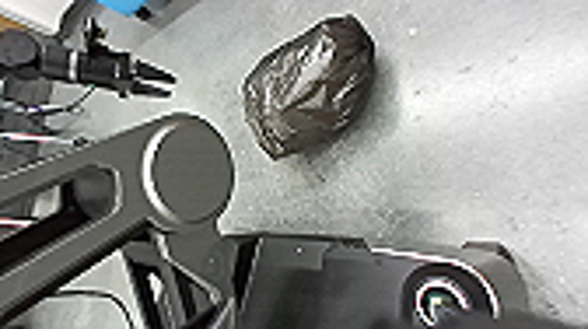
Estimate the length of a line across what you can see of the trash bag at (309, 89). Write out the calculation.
Actual size ≈ 32.1 cm
Opposite edges: (252, 124), (372, 52)
Size in the image = √((372 − 252)² + (124 − 52)²) = 140 px
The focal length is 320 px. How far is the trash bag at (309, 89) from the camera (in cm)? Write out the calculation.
Depth = focal length × actual size ÷ size in the image = 320 × 32.1 ÷ 140 = 73.4 cm
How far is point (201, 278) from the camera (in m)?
0.34
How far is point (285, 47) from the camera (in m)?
0.79
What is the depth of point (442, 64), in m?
0.72
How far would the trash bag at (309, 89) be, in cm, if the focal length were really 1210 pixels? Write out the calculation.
Depth = focal length × actual size ÷ size in the image = 1210 × 32.1 ÷ 140 = 277.4 cm
